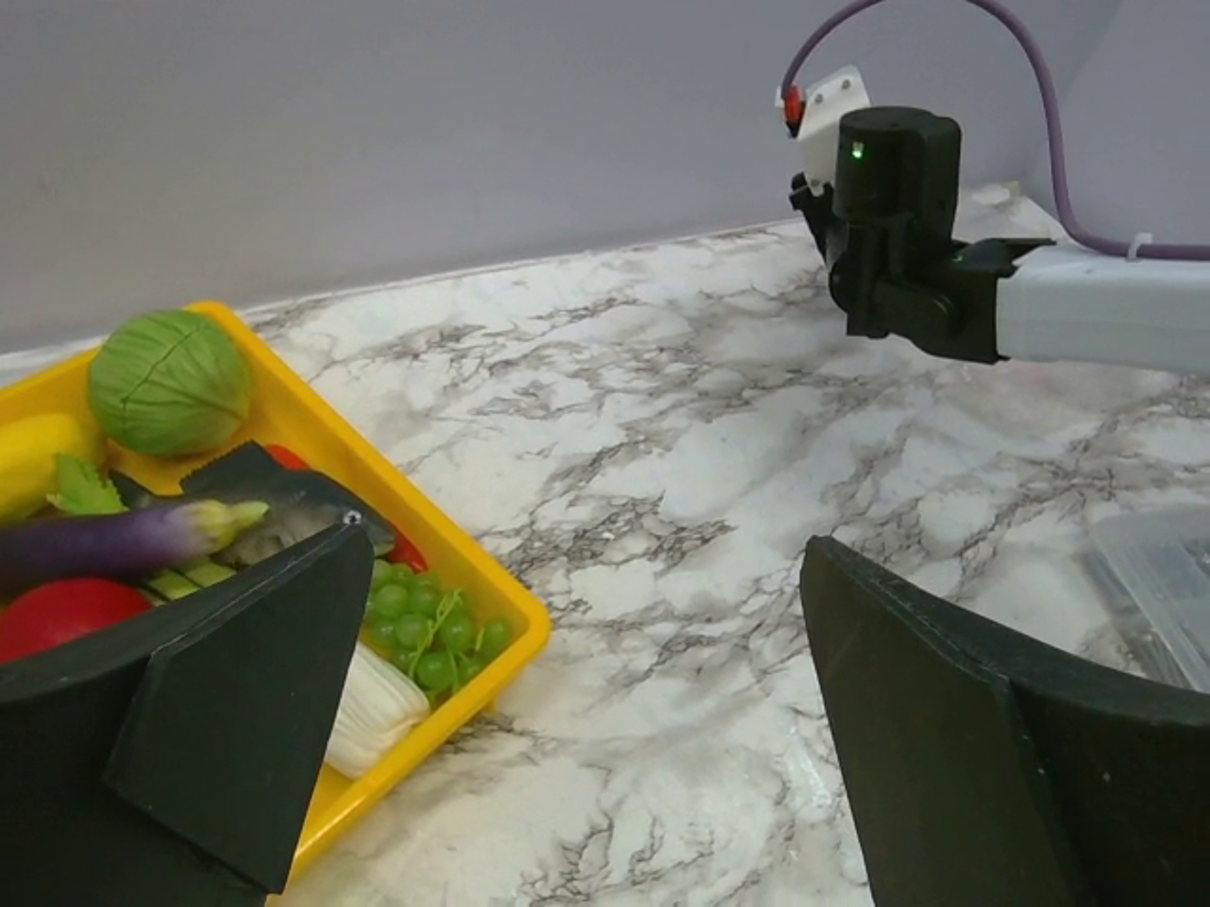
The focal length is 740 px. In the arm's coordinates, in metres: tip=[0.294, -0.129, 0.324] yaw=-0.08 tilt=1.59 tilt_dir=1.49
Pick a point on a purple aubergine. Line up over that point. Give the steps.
Purple aubergine: at (112, 541)
Spot straight below the gripper: (543, 886)
Error right in the picture ≈ -0.246 m
Error up in the picture ≈ 0.148 m
Picture right, in the arm's axes = (cos(yaw), sin(yaw)) = (cos(-0.08), sin(-0.08)) = (0.997, -0.080)
Picture up, in the arm's axes = (-sin(yaw), cos(yaw)) = (0.080, 0.997)
Move = error right · picture right + error up · picture up = -0.246 · (0.997, -0.080) + 0.148 · (0.080, 0.997) = (-0.233, 0.167) m
Target = tip + move = (0.294, -0.129) + (-0.233, 0.167) = (0.061, 0.038) m
Length of the move = √((-0.233)² + 0.167²) = 0.287 m
Lined up before the move (within 0.02 m)? 0.287 ≥ 0.02, so no
